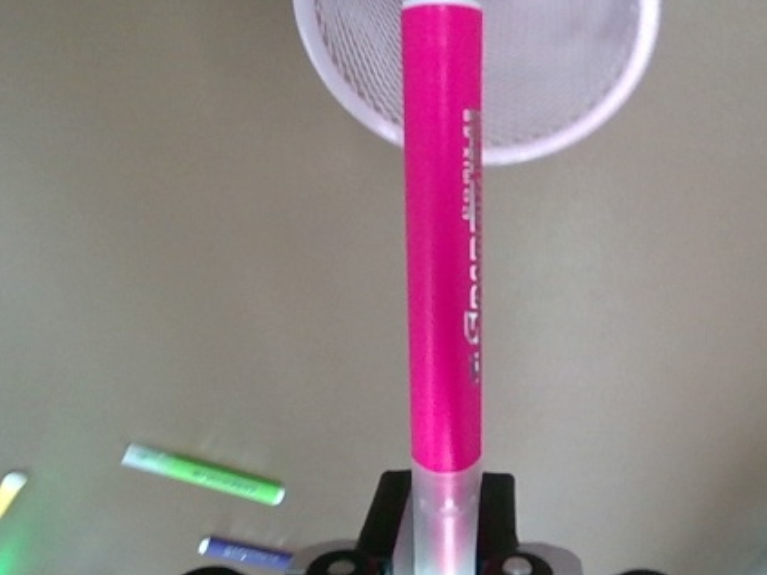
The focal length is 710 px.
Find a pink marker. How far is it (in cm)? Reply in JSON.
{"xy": [441, 13], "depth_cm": 12.0}
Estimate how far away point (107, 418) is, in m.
0.52
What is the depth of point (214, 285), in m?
0.40
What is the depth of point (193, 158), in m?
0.33
